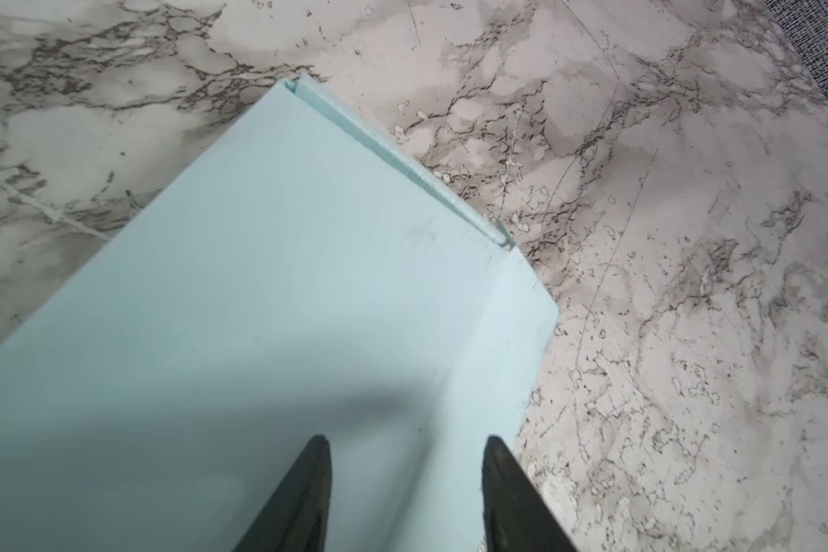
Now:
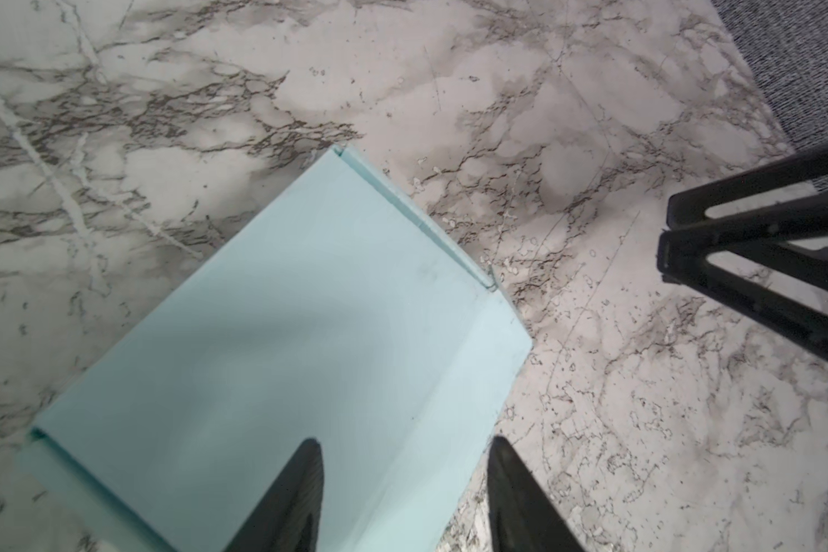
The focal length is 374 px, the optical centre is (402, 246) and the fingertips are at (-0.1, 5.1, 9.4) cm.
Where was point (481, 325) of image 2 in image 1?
[498, 294]
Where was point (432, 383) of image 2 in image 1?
[442, 377]
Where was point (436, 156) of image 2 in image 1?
[419, 98]
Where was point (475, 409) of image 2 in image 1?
[498, 401]
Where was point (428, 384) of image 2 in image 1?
[436, 379]
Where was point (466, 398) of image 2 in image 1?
[487, 389]
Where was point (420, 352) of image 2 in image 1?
[422, 337]
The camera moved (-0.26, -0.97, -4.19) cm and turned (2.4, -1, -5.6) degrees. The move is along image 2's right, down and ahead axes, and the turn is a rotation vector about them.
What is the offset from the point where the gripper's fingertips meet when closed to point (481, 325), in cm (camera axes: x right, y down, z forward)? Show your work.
Match in image 1: (498, 294)
Lens distortion: small
Without the rotation = (498, 294) rotated by (-2.4, 1, 5.6) degrees = (500, 320)
Disparity in x = 500 - 481 = 19 px
Pixels from centre = 500 - 402 = 98 px
Depth = (focal length * move right - pixels from centre * move ahead) / disparity = (374 * (-0.26) - 98 * (-4.19)) / 19 = (-97.24 - (-410.62)) / 19 = 313.38 / 19 = 16.5 cm
Right of the camera ~ 3.5 cm
Down from the camera ~ 3.3 cm
From the fingertips = (right, down, depth) - fingertips = (3.5, 3.3, 16.5) - (-0.1, 5.1, 9.4) = (3.6, -1.8, 7.1) cm
Between the fingers? no
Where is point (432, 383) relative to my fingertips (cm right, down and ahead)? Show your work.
Match in image 1: (442, 377)
Lens distortion: small, but non-square pixels can throw off triangulation
Depth ~ 15.7 cm
Right of the camera ~ 1.3 cm
Down from the camera ~ 5.4 cm
From the fingertips = (right, down, depth) - fingertips = (1.3, 5.4, 15.7) - (-0.1, 5.1, 9.4) = (1.4, 0.3, 6.3) cm
Between the fingers? no
